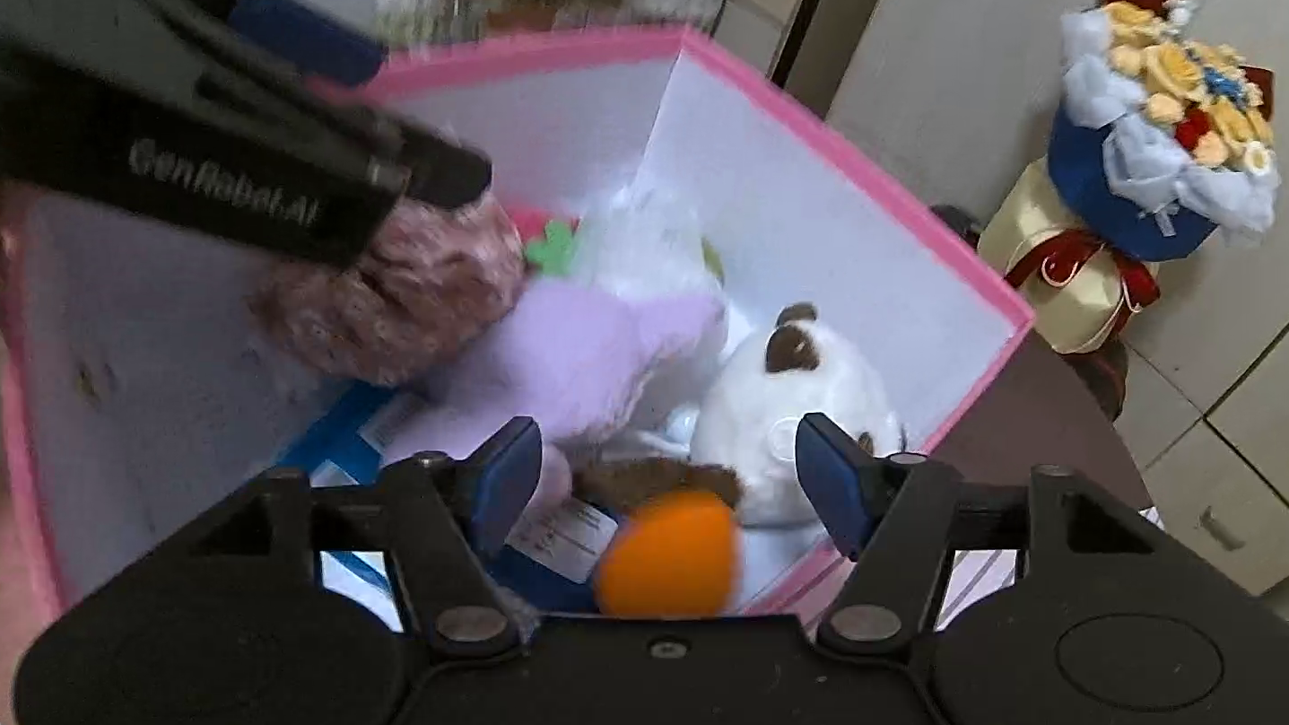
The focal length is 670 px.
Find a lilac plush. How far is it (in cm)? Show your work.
Position in the image: (575, 356)
Opposite edges: (491, 327), (612, 434)
Size in the image = √((612 − 491)² + (434 − 327)²) = 162 px
Physical size ≈ 5.2 cm
Depth = focal length × physical size / size in the image = 670 × 5.2 / 162 = 21.5 cm
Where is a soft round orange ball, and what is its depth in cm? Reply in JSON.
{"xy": [669, 563], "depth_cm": 17.7}
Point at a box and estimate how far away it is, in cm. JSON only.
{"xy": [575, 117], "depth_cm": 29.4}
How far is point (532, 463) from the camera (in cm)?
12.0
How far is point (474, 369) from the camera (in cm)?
20.7
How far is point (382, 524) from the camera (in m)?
0.081
